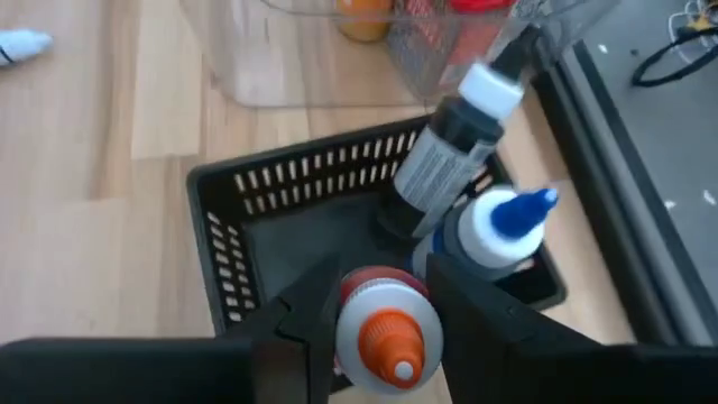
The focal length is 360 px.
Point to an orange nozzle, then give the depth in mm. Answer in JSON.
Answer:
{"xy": [381, 332], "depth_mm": 82}

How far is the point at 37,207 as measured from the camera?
0.207 meters

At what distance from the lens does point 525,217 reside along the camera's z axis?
117 millimetres

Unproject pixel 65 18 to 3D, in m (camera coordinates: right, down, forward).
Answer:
(-0.206, -0.132, 0.256)

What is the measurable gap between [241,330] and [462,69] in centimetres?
22.7

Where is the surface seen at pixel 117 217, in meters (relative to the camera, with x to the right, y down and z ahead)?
(-0.139, 0.008, 0.210)

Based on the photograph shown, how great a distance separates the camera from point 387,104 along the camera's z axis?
0.861ft

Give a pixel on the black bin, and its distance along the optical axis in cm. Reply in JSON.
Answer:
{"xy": [252, 195], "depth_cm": 20.0}

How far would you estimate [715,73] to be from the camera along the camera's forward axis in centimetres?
153.3

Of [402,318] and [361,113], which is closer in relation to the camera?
[402,318]

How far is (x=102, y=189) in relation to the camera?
215 mm

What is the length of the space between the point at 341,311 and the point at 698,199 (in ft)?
5.625

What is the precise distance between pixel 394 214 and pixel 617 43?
1865mm

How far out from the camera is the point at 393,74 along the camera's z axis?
25.2cm

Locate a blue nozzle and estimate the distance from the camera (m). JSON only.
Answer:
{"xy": [507, 220], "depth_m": 0.123}

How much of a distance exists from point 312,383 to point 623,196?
24.9cm

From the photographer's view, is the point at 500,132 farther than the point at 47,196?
No

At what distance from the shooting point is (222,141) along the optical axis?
0.236m

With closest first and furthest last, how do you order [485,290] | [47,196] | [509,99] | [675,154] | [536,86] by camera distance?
[485,290], [509,99], [47,196], [536,86], [675,154]

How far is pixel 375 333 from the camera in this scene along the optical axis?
0.271 ft

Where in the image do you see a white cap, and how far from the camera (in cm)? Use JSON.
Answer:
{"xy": [491, 92], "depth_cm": 16.0}
